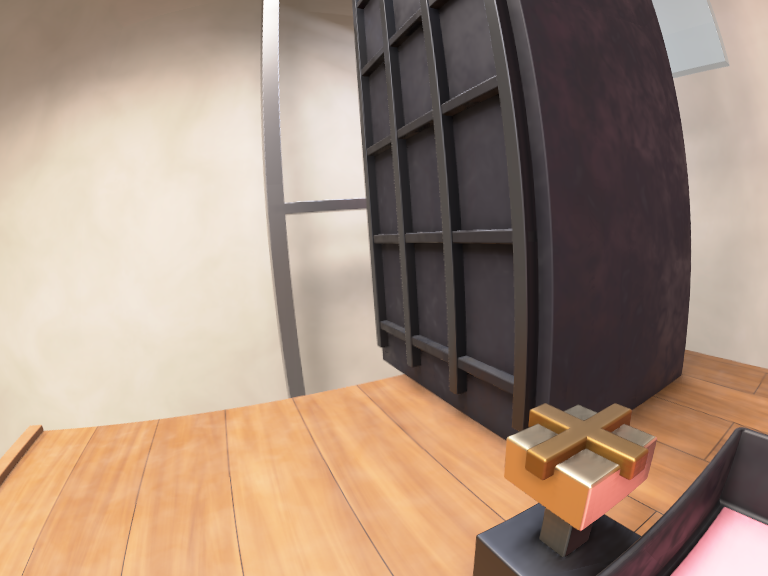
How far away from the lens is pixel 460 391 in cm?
52.1

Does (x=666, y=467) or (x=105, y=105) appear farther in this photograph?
(x=105, y=105)

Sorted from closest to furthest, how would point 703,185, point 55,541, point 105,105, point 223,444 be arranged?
point 55,541 < point 223,444 < point 703,185 < point 105,105

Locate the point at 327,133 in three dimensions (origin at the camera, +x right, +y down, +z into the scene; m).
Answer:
(-0.242, -0.661, 1.552)

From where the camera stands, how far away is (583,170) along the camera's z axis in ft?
1.196

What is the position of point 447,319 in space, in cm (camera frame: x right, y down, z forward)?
(8.6, 4.3, 52.0)

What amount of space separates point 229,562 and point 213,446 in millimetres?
234

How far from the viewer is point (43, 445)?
41.4 centimetres

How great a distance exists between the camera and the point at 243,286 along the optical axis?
4.878 feet

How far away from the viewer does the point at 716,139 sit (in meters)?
0.792

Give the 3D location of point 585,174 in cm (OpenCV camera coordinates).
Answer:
(21.8, -12.3, 36.6)

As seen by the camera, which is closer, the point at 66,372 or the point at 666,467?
the point at 666,467

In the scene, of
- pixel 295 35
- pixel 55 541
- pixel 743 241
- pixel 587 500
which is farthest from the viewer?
pixel 295 35

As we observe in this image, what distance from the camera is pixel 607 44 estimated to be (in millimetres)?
376

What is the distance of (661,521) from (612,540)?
0.138ft

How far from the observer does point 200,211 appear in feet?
4.544

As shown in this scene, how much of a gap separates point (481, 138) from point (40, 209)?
5.411 feet

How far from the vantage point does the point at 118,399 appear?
1306 millimetres

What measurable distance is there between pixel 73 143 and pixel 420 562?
1.743 m

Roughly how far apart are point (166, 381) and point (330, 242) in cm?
91.4

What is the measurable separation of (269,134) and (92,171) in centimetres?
76.5

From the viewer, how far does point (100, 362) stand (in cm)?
126.6

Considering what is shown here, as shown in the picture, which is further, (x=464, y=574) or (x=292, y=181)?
(x=292, y=181)
